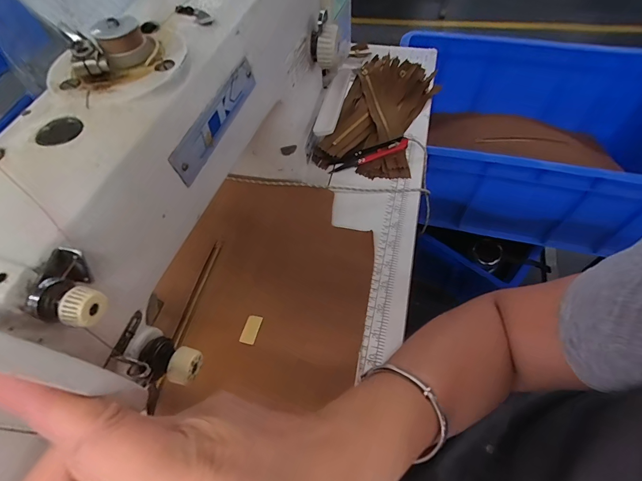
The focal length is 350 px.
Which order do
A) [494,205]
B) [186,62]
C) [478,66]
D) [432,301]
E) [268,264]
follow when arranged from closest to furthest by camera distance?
[186,62], [268,264], [494,205], [478,66], [432,301]

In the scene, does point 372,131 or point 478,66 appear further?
point 478,66

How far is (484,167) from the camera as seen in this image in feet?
1.785

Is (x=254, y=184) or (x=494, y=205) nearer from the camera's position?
(x=254, y=184)

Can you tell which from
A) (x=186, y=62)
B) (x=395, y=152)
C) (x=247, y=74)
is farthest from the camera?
(x=395, y=152)

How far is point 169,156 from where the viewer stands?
19.5cm

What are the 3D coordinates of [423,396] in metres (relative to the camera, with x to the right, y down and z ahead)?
(0.063, 0.096, 0.215)

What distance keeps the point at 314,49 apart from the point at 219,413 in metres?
0.349

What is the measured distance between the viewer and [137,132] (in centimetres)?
18.1

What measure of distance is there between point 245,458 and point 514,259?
0.845m

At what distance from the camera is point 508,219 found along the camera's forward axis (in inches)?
24.96

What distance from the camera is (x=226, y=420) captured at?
0.479 ft

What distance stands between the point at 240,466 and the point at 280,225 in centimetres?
27.5

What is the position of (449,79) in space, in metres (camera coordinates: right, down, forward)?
(0.282, -0.354, 0.769)

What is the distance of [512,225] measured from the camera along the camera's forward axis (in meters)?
0.643

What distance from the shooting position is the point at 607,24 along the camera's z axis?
1889 mm

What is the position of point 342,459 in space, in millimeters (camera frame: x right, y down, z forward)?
(10, 103, 165)

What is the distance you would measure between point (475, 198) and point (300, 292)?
0.410m

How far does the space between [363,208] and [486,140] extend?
1.388 ft

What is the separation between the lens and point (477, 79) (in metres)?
0.756

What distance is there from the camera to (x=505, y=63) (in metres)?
0.704

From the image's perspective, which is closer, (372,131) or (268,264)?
(268,264)

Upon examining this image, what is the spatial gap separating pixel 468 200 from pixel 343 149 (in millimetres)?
290
